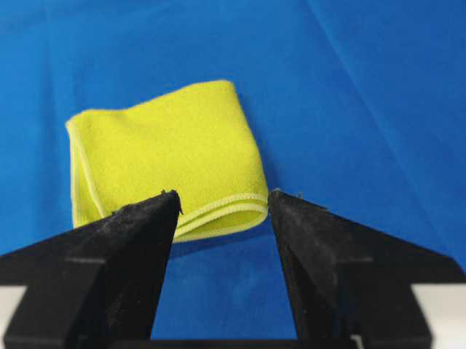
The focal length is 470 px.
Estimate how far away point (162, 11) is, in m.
0.53
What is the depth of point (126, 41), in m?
0.50
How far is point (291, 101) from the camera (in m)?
0.43
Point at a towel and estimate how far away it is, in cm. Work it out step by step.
Pixel: (185, 141)
Endpoints: (71, 186), (257, 149)
Span in the image = √((257 - 71)² + (186 - 149)²) = 190 px
Actual span ≈ 14.8 cm
Distance = focal length · actual span / span in the image = 470 · 14.8 / 190 = 36.6 cm
